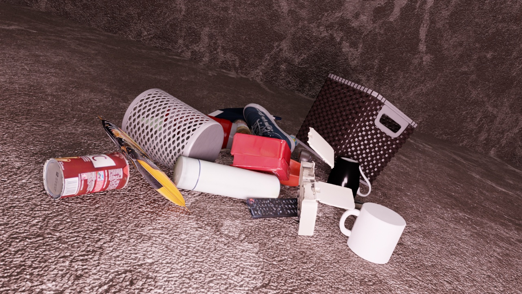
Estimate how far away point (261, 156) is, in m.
0.848
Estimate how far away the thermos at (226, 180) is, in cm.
80.4
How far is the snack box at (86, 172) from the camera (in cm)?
65.5
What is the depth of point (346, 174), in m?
0.987
